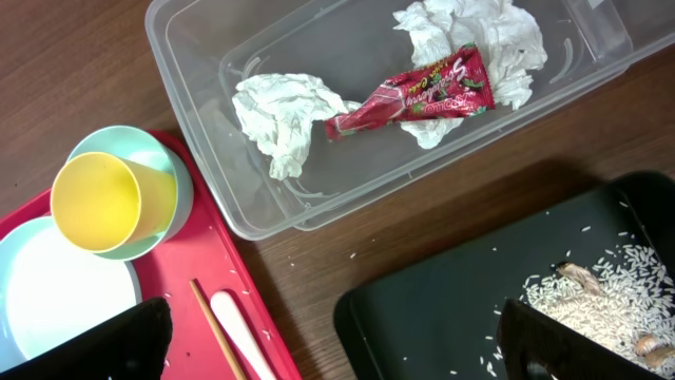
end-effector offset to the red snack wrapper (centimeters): right by 8.0 / up by 2.9 / forward by 20.8
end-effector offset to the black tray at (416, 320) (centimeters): right by 7.0 / down by 15.8 / forward by 15.3
